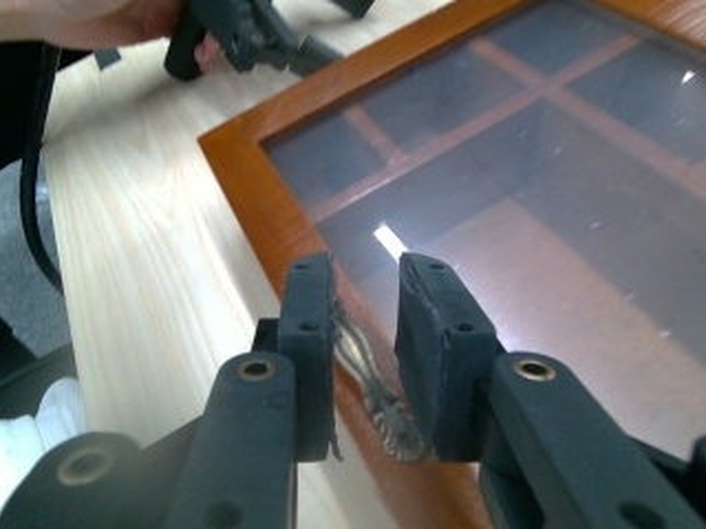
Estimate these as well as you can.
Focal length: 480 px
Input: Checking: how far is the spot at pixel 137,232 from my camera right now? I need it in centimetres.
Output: ~27.2 centimetres
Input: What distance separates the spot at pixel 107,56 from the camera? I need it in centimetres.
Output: ~40.4 centimetres
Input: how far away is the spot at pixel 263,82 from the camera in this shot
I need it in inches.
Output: ~13.0 inches
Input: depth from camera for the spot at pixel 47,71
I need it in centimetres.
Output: ~32.4 centimetres
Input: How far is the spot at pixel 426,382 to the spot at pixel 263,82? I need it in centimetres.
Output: ~29.5 centimetres
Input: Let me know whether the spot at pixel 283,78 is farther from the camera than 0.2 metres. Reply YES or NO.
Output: YES
